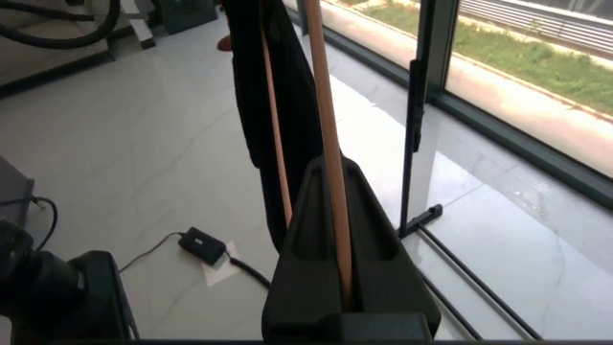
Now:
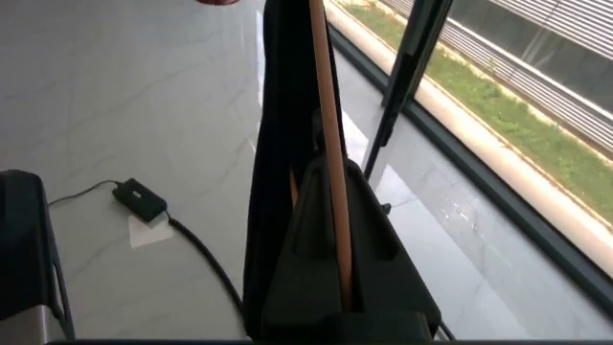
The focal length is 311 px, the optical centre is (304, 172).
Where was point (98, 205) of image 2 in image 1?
[169, 257]
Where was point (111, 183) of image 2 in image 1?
[176, 235]
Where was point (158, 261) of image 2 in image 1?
[227, 299]
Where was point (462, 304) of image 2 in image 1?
[544, 299]
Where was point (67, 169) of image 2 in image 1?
[139, 228]
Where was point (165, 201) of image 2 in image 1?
[223, 243]
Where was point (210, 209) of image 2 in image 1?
[264, 243]
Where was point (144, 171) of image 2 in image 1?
[201, 218]
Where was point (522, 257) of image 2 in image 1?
[609, 235]
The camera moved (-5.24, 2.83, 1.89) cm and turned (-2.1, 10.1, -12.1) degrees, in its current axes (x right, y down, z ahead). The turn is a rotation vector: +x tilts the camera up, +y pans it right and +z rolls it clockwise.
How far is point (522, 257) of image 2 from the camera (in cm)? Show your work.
Match in image 1: (609, 235)
Lens distortion: small
Corrected for the turn = (609, 235) rotated by (2.1, -10.1, 12.1) degrees = (500, 264)
Shift in x = 500 - 522 = -22 px
Pixels from centre = 500 - 304 = 196 px
Depth = (focal length * move right - pixels from centre * move ahead) / shift = (311 * (-5.24) - 196 * 1.89) / (-22) = (-1629.64 - 370.44) / (-22) = -2000.08 / (-22) = 90.9 cm
